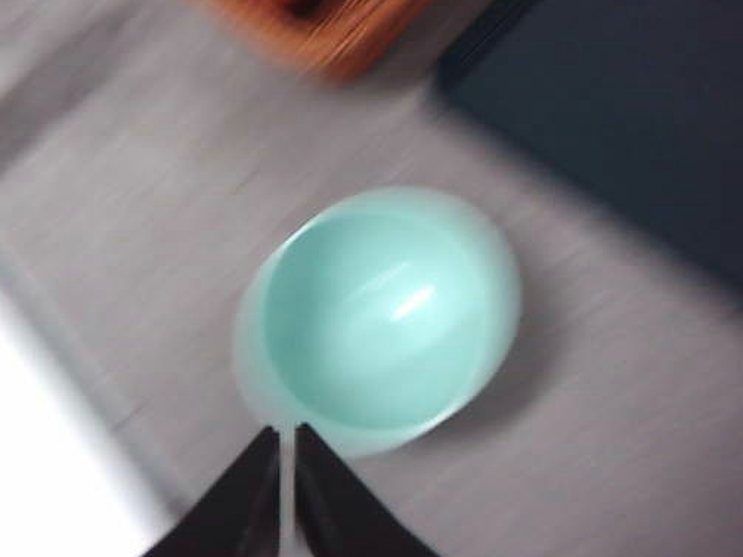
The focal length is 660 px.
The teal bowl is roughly 11.6 centimetres across.
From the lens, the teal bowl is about 35.8 centimetres away.
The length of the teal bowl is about 16.6 centimetres.
